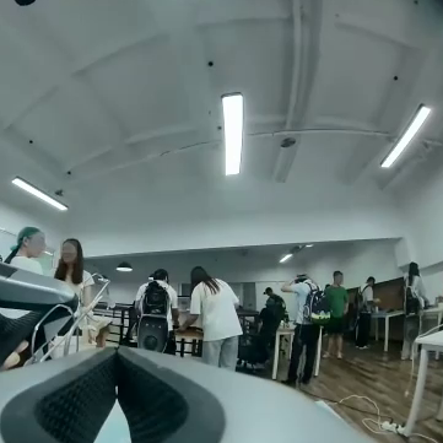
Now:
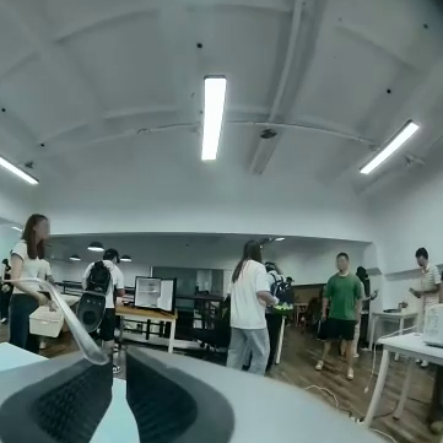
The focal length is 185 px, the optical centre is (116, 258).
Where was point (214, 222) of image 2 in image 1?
[243, 236]
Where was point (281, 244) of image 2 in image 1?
[311, 251]
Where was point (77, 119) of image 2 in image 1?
[101, 146]
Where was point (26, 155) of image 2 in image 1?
[55, 183]
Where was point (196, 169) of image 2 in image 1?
[221, 185]
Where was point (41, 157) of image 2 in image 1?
[69, 185]
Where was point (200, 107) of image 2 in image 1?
[219, 123]
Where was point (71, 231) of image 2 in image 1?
[100, 253]
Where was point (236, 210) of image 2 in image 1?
[264, 221]
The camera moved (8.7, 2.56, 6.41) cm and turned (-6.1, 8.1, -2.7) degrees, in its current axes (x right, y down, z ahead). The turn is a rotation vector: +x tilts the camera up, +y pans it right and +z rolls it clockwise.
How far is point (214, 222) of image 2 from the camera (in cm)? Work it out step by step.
Same point in image 1: (243, 236)
Lens distortion: too large to triangulate
Depth by eye ~ 314.5 cm
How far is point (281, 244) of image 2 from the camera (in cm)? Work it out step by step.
Same point in image 1: (311, 251)
Lens distortion: too large to triangulate
Depth by eye ~ 441.4 cm
